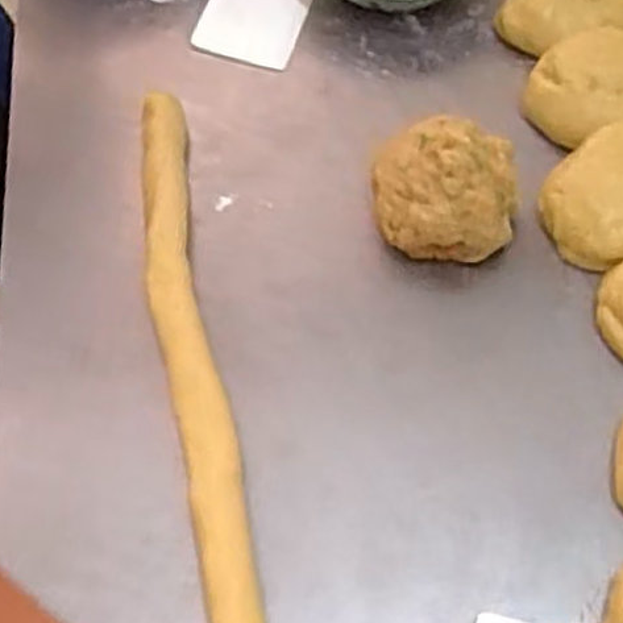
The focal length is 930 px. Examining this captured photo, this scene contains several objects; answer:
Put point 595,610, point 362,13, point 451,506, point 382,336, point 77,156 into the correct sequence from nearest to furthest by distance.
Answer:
point 595,610
point 451,506
point 382,336
point 362,13
point 77,156

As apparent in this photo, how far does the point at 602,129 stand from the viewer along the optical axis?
0.760 m

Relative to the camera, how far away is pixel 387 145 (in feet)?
2.597

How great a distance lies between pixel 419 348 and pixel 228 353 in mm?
142

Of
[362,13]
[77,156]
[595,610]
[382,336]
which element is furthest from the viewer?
[77,156]

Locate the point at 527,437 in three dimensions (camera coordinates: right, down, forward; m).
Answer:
(0.153, 0.089, 0.642)

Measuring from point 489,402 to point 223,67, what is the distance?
41.5 centimetres

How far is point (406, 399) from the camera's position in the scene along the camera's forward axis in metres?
0.667

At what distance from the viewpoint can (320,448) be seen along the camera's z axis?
649 mm

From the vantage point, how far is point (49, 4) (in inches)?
38.47

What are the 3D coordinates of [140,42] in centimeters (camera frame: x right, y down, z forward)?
(-16.2, -25.6, 92.9)

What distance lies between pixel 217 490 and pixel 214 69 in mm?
427

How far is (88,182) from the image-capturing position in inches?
39.66

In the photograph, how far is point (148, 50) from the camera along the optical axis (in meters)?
0.925

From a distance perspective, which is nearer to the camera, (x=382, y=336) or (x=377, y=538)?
(x=377, y=538)

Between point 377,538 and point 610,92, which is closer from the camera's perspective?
point 377,538

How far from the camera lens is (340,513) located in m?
0.619

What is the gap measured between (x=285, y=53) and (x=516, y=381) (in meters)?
0.391

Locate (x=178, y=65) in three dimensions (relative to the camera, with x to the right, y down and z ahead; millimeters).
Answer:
(-122, -228, 897)

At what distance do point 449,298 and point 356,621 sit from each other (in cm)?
26.9

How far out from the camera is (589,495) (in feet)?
1.995

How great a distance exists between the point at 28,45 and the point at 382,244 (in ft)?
1.562

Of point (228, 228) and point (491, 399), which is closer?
point (491, 399)
